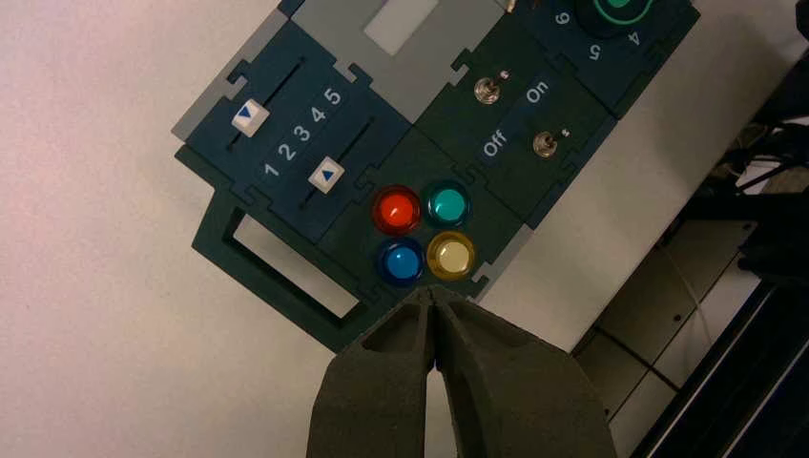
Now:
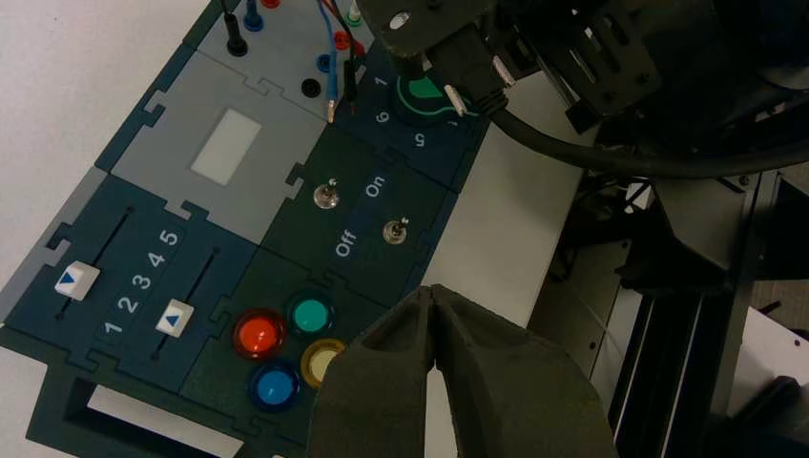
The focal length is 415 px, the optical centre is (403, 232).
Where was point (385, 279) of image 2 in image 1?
[524, 189]
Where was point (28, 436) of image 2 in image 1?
[193, 245]
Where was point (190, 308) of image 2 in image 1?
[341, 169]
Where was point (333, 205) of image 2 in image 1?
[491, 101]
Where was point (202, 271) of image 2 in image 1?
[357, 137]
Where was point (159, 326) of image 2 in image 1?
[312, 179]
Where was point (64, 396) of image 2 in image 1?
[225, 220]
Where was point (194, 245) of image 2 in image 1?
[353, 109]
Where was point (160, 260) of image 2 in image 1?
[322, 116]
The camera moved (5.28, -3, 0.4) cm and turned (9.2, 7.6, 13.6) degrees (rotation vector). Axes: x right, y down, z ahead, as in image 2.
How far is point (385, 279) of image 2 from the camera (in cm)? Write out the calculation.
Same point in image 1: (524, 189)
Lens distortion: small
Corrected for the turn = (524, 189) rotated by (-9.2, -7.6, -13.6) degrees = (461, 236)
Parallax in x = 461 - 385 = 76 px
Pixels from centre = 461 - 403 = 58 px
Depth = (focal length × move right - pixels from centre × move ahead) / parallax = (415 × 5.28 - 58 × 0.4) / 76 = (2191.2 - 23.2) / 76 = 2168 / 76 = 28.5 cm
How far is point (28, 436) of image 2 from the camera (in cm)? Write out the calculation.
Same point in image 1: (193, 245)
Lens distortion: small
Corrected for the turn = (193, 245) rotated by (-9.2, -7.6, -13.6) degrees = (130, 378)
Parallax in x = 130 - 28 = 102 px
Pixels from centre = 130 - 403 = -273 px
Depth = (focal length × move right - pixels from centre × move ahead) / parallax = (415 × 5.28 - (-273) × 0.4) / 102 = (2191.2 - (-109.2)) / 102 = 2300.4 / 102 = 22.6 cm
